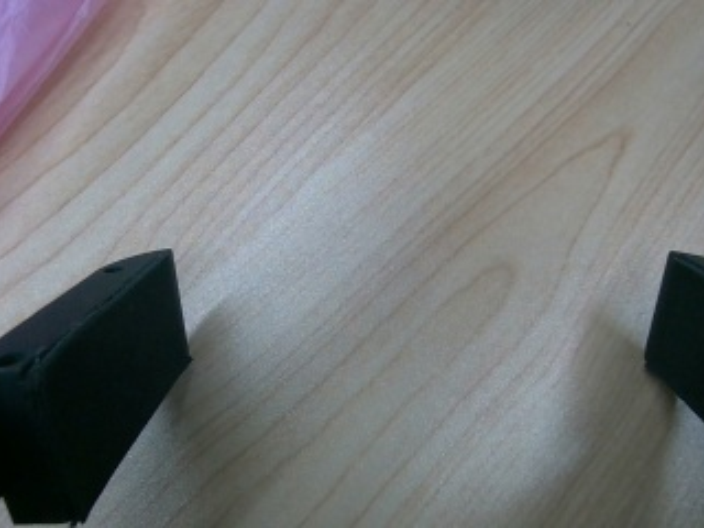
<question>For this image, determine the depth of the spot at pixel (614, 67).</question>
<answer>Roughly 0.125 metres.</answer>
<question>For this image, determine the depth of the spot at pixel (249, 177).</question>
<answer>Roughly 0.116 metres.</answer>
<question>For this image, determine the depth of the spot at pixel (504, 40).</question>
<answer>Roughly 0.131 metres.</answer>
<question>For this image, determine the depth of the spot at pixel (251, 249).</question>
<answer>Roughly 0.108 metres.</answer>
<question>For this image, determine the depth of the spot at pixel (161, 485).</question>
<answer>Roughly 0.090 metres.</answer>
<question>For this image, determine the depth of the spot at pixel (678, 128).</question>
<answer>Roughly 0.116 metres.</answer>
